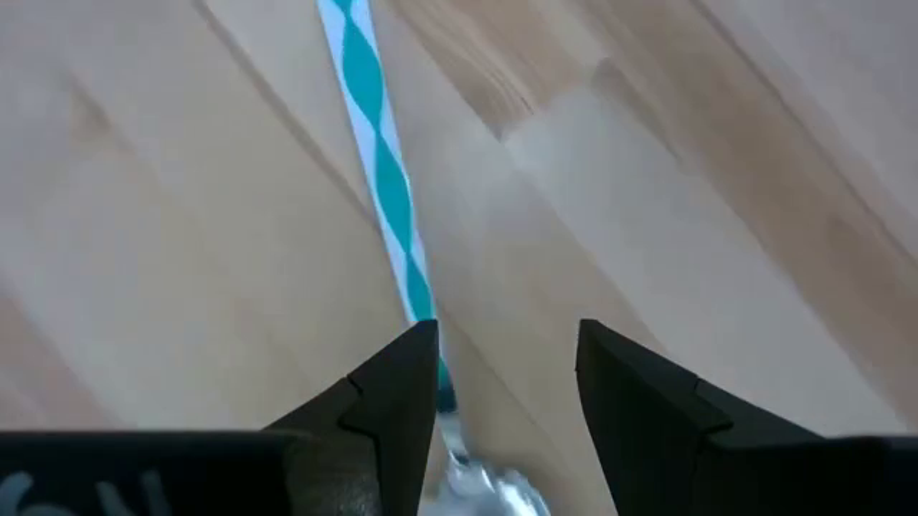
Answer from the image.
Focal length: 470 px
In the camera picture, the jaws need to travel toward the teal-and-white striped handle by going up.
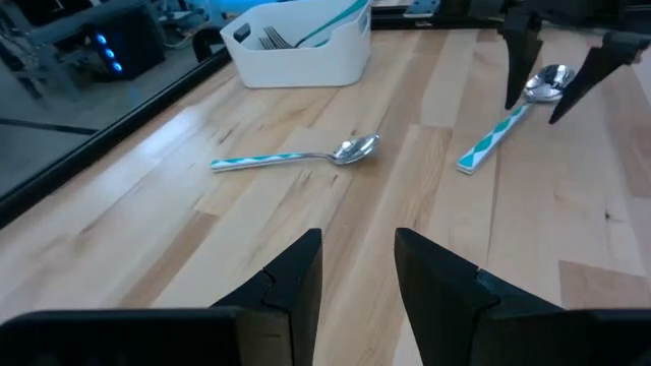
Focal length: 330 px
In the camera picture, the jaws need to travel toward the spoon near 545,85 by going up.
